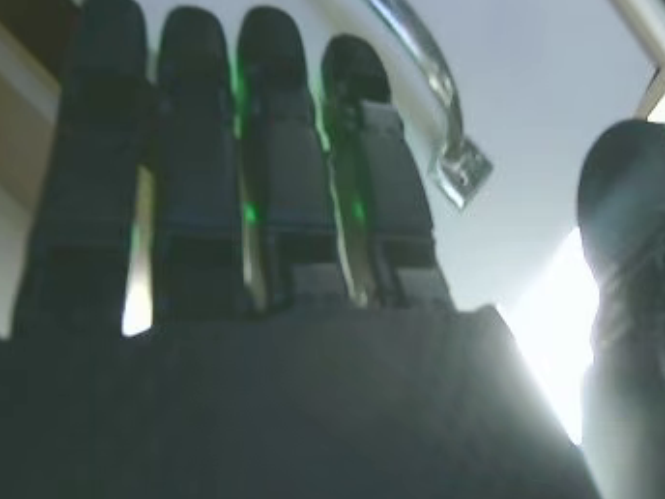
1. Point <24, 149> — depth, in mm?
287 millimetres
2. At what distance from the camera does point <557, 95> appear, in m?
0.308 metres
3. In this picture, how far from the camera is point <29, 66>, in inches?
8.8 inches
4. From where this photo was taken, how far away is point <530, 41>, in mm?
308 millimetres
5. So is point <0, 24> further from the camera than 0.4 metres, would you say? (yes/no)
No
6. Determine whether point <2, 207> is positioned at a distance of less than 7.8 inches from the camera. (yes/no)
No
